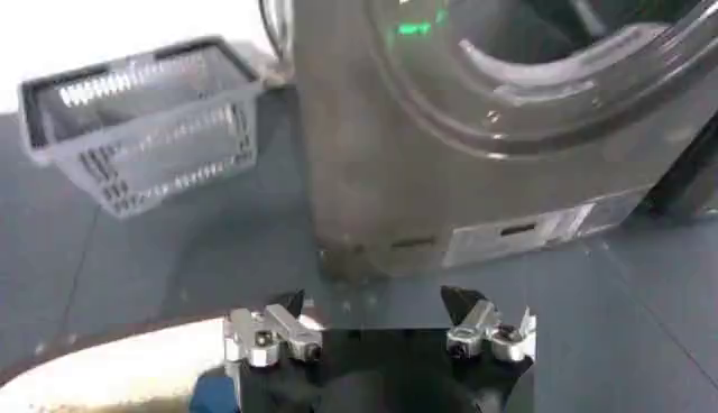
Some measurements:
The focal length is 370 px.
point (297, 146) distance from viewpoint: 96.6 centimetres
Distance (point (555, 311), point (350, 186)): 45.3 centimetres
farther item, point (297, 244) vs point (389, 247): point (297, 244)
estimated 3D distance, point (297, 146) to point (118, 174): 41.3 centimetres
point (118, 174) z distance from camera: 69.1 centimetres
depth of point (555, 311): 66.2 centimetres
point (350, 186) observed depth: 50.0 centimetres
point (52, 338) observed depth: 60.9 centimetres
